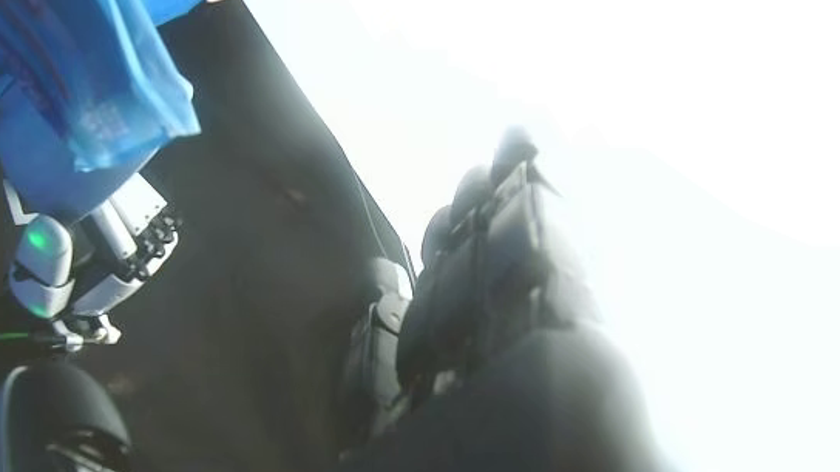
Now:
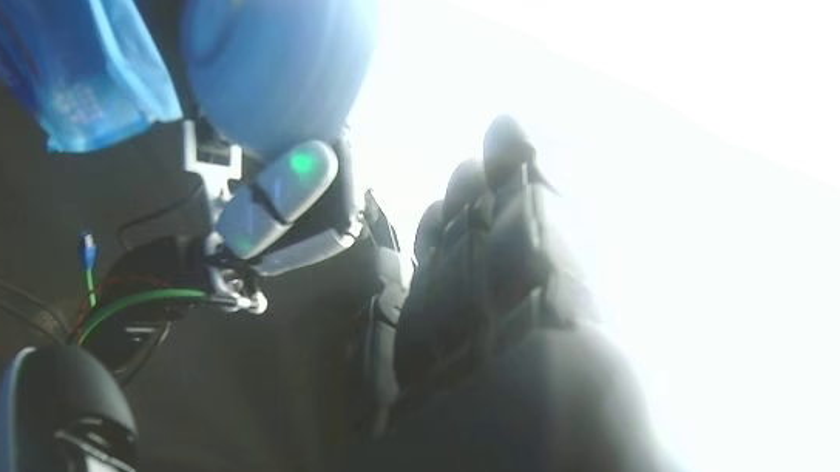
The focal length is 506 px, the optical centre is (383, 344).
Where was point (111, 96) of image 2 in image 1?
[135, 113]
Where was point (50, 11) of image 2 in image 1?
[79, 37]
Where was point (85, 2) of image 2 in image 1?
[112, 27]
